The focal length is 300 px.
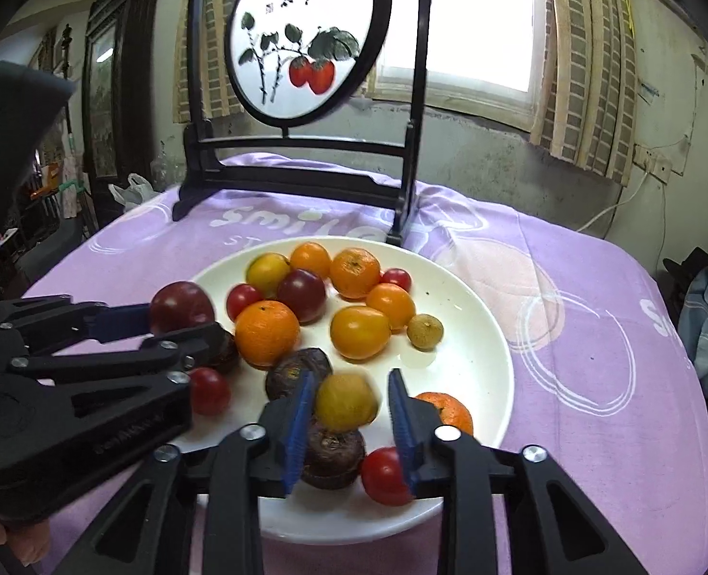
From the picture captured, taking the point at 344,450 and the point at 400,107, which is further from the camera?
the point at 400,107

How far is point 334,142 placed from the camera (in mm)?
334

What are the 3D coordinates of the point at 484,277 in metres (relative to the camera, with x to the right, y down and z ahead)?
(0.134, -0.011, 0.286)

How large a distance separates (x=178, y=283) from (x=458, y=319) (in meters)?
0.200

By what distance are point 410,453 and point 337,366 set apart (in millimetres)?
133

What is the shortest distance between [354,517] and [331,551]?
0.029 metres

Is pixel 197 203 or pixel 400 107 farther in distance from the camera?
pixel 400 107

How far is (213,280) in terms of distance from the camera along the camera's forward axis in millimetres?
238

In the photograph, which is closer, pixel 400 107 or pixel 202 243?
pixel 202 243

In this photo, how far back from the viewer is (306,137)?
342 millimetres

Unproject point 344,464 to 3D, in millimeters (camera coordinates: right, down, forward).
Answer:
(-4, 85, 124)

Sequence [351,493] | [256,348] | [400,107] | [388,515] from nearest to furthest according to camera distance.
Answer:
[388,515], [351,493], [256,348], [400,107]

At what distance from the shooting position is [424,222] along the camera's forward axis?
1.249 ft

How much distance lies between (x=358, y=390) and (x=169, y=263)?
288 mm

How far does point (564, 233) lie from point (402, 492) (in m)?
0.444

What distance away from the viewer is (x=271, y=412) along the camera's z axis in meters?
0.089

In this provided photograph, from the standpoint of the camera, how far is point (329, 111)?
0.288 metres

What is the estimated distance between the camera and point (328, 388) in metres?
0.111

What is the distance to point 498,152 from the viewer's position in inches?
30.78

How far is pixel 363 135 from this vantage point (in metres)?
0.906

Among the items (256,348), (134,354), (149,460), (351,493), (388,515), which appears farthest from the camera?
(256,348)

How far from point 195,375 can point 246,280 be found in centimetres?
10.4

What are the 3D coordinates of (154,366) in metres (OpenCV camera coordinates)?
(-0.068, 0.026, 0.082)
